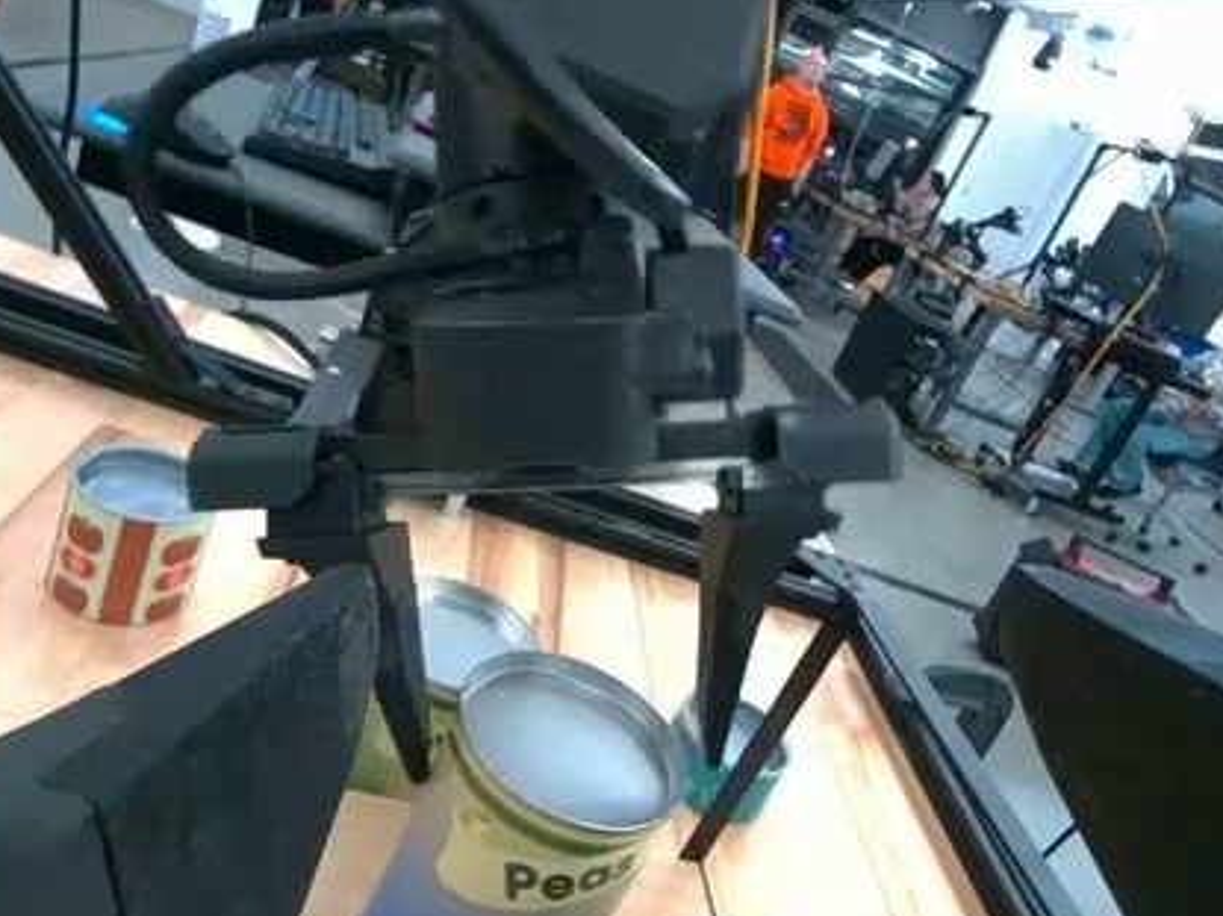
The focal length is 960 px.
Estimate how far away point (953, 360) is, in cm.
471.1
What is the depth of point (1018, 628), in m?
0.104
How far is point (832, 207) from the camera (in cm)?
491.9
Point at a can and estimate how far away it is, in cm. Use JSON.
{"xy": [546, 802], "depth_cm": 24.1}
